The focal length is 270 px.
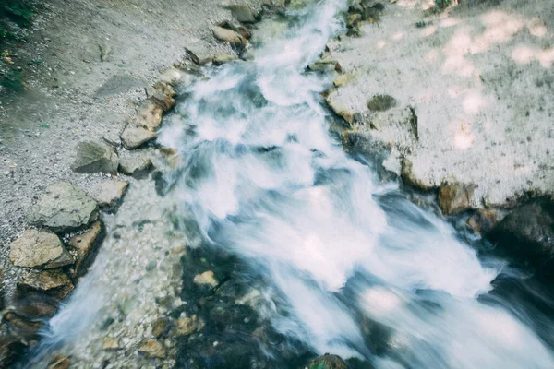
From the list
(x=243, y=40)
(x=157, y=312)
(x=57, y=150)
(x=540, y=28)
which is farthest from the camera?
(x=243, y=40)

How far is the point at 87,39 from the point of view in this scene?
5.53m

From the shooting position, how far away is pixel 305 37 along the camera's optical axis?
8414mm

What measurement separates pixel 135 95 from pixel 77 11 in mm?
2453

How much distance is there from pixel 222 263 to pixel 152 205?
1.47 m

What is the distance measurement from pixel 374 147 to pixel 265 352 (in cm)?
357

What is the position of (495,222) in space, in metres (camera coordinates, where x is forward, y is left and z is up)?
(3.56, -2.85, -0.50)

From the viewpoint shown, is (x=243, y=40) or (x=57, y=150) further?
(x=243, y=40)

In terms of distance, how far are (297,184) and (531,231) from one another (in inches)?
126

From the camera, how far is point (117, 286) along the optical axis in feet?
11.4

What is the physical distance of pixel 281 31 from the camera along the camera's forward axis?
8.57m

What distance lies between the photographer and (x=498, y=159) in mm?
3812

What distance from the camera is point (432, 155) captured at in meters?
4.19

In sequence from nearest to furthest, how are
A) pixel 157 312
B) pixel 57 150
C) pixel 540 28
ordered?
1. pixel 157 312
2. pixel 57 150
3. pixel 540 28

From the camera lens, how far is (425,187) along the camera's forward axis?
13.4 ft

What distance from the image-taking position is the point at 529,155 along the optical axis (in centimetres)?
369

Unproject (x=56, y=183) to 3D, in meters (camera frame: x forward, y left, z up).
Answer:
(3.76, 3.04, 0.02)

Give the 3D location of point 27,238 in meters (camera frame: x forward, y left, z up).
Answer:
(3.21, 2.93, -0.63)

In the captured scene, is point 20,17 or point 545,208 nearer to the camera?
point 545,208

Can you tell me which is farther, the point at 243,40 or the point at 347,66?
the point at 243,40

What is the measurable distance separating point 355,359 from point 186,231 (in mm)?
2826

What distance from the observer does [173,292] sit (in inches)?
136

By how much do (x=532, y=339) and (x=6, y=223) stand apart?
6318 millimetres
